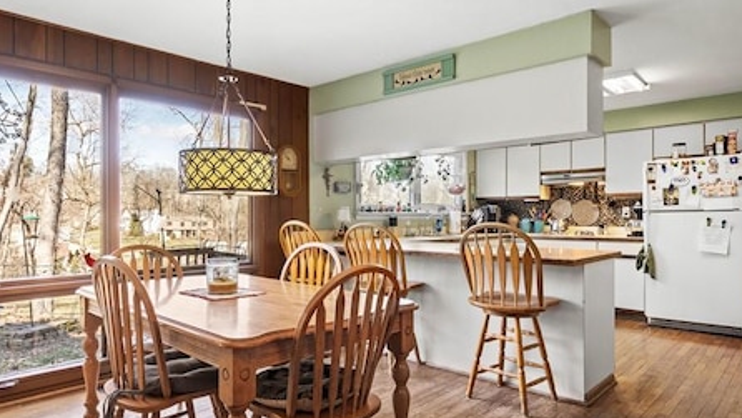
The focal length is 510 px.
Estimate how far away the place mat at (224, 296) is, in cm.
246.6
